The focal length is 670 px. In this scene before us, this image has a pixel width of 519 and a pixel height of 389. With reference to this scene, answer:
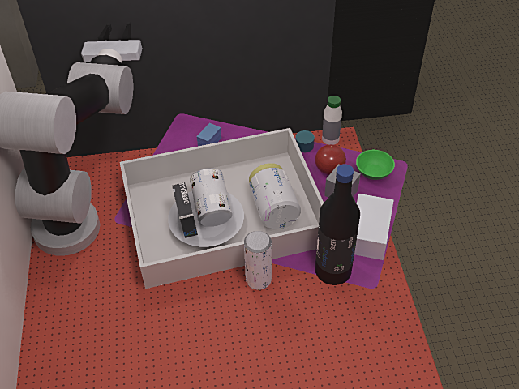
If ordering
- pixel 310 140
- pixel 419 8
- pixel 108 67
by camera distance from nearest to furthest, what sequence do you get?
pixel 108 67
pixel 310 140
pixel 419 8

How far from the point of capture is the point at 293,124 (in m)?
2.090

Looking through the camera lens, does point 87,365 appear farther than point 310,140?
No

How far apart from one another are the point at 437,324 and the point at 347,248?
1104 millimetres

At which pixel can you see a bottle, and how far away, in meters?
[332,121], 1.588 meters

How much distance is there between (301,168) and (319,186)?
0.066 meters

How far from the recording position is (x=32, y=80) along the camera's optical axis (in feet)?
10.080

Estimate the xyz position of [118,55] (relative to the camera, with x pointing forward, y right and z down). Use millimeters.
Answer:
(1596, -334, -330)

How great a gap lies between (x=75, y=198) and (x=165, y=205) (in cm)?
23.3

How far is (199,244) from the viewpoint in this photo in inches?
56.01

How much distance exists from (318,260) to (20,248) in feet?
1.983

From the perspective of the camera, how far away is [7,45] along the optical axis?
2.919 meters

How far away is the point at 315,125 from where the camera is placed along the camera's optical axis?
2.106 m

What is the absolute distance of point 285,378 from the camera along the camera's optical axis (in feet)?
4.072

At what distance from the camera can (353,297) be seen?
1355mm

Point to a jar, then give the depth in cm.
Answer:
[273,196], 141.8 cm

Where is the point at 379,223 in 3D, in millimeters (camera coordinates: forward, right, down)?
(1408, 250, 60)

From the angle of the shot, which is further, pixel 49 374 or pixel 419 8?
pixel 419 8

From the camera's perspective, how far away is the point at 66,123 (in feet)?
4.169
